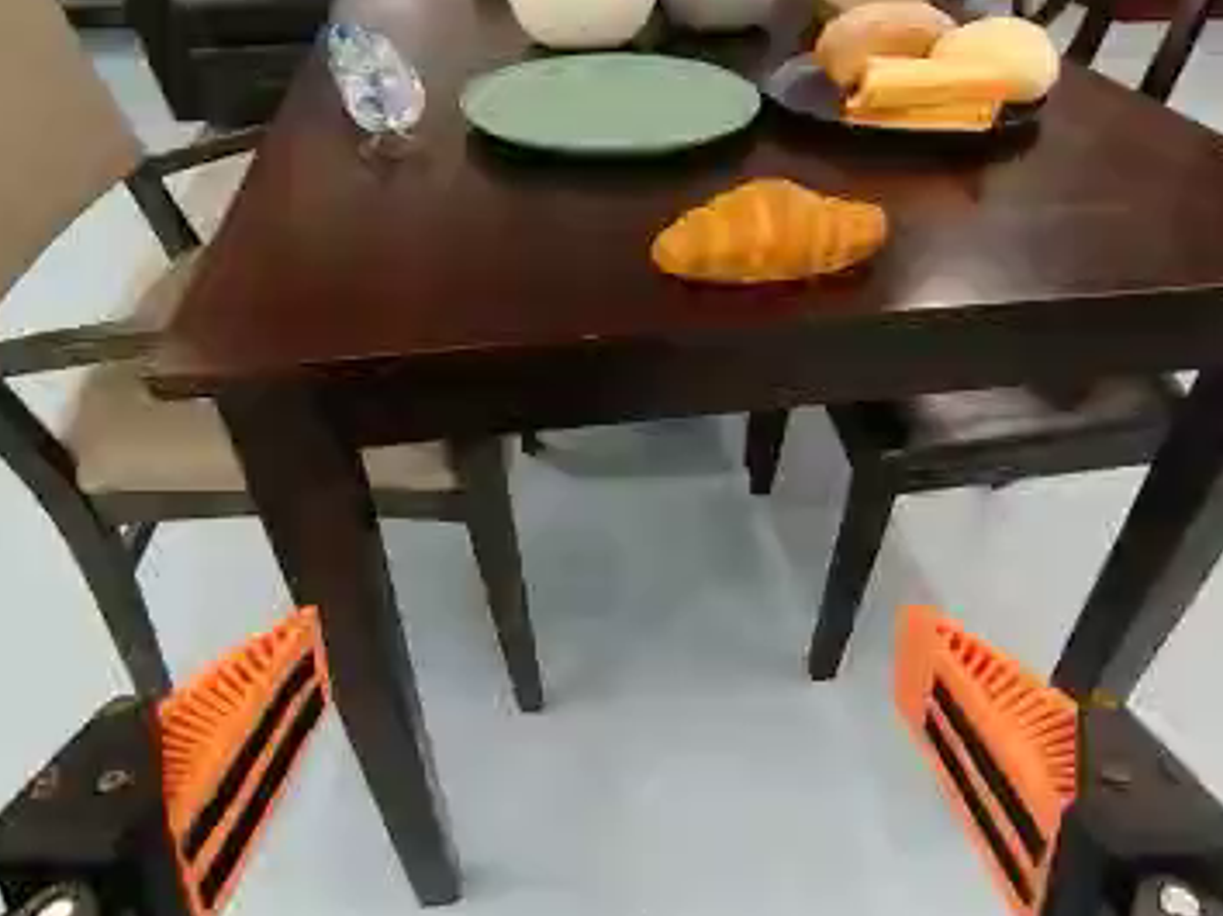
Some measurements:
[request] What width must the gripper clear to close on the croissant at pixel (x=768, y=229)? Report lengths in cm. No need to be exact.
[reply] Roughly 6 centimeters.
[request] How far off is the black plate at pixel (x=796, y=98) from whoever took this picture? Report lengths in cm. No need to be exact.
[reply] 74 centimeters or so.
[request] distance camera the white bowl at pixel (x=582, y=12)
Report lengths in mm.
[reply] Roughly 837 millimeters.
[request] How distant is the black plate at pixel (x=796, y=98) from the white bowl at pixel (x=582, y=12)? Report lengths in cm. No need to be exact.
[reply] Approximately 25 centimeters.
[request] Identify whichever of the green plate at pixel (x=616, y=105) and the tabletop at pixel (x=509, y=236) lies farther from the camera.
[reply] The green plate lies farther out.
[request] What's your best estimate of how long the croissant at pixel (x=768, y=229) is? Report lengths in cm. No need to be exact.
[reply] close to 14 centimeters
